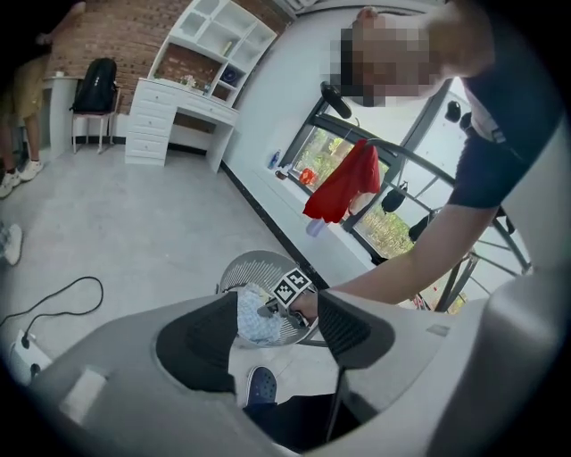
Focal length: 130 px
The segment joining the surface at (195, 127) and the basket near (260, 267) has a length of 198.2 centimetres.
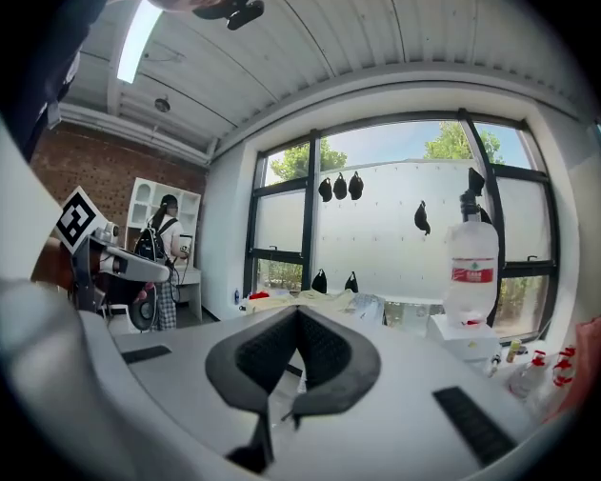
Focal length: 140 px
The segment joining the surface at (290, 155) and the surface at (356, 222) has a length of 122.8 centimetres.
